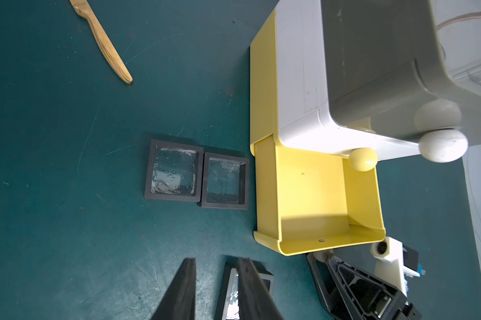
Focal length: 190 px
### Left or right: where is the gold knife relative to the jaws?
Left.

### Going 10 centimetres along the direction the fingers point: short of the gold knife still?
Yes.

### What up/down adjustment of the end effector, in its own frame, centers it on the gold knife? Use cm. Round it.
Up by 10 centimetres.

